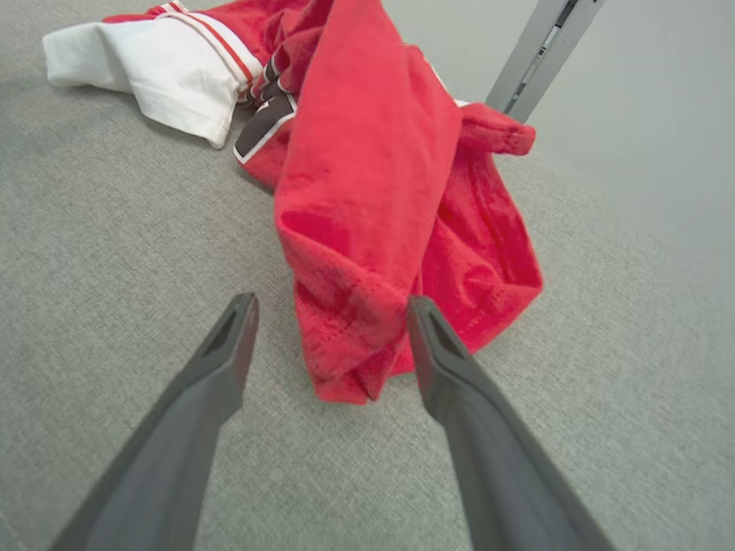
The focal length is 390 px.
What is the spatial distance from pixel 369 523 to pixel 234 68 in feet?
0.795

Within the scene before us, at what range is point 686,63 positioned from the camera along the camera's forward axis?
0.535m

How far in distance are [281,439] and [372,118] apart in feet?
0.394

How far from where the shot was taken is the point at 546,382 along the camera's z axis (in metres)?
0.191

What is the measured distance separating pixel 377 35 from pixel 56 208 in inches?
6.60

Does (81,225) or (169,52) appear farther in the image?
(169,52)

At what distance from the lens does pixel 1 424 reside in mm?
117

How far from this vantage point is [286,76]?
0.196 meters

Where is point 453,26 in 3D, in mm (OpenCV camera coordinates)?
(140, -411, 651)

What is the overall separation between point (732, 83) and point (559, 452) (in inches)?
23.83

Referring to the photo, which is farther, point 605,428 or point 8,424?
point 605,428

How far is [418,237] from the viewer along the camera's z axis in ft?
0.456

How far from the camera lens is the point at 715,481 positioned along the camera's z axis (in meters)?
0.187

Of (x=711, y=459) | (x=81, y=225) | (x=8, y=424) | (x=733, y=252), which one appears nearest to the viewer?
(x=8, y=424)

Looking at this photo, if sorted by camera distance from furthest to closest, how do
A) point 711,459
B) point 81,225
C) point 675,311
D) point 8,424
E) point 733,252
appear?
point 733,252
point 675,311
point 711,459
point 81,225
point 8,424

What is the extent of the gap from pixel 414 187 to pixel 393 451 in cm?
9.8

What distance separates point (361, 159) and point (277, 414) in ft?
0.321

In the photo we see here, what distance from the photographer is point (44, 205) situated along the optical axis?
170 millimetres

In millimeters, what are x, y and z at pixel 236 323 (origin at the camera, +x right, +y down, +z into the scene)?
(-32, 12, 92)

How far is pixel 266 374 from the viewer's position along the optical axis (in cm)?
15.1

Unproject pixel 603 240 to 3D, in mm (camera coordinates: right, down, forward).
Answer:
(162, -24, 290)

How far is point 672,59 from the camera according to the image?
1.772ft
